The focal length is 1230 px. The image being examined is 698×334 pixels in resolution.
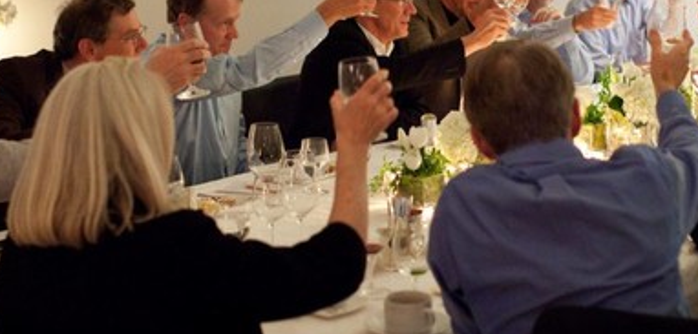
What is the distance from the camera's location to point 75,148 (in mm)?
1846

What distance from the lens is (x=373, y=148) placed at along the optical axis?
13.7ft

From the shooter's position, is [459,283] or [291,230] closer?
[459,283]

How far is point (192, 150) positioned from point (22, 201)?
80.0 inches

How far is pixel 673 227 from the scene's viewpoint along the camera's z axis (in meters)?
2.08

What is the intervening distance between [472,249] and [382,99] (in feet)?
1.10

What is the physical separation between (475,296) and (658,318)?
0.39 meters

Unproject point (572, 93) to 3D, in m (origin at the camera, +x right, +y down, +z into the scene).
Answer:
(0.39, -0.13, 2.12)

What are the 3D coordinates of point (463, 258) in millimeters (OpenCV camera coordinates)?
(189, 151, 2035)

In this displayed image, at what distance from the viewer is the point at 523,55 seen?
2.08 m

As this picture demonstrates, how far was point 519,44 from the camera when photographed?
2.12 m

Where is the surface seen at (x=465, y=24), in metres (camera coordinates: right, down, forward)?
(0.46, -0.57, 4.89)

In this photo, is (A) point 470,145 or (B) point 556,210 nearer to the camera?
(B) point 556,210

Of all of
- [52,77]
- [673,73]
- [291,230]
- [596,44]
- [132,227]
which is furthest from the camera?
[596,44]

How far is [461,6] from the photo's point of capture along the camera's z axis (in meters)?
4.99

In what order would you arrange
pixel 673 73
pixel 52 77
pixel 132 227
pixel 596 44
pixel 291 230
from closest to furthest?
1. pixel 132 227
2. pixel 673 73
3. pixel 291 230
4. pixel 52 77
5. pixel 596 44

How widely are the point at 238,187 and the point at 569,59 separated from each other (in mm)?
2083

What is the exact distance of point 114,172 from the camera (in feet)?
6.06

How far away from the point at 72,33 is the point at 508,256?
1953mm

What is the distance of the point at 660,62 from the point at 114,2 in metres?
1.68

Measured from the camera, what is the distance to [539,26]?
493 cm

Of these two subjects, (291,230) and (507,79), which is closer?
(507,79)

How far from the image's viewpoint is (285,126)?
16.6 feet
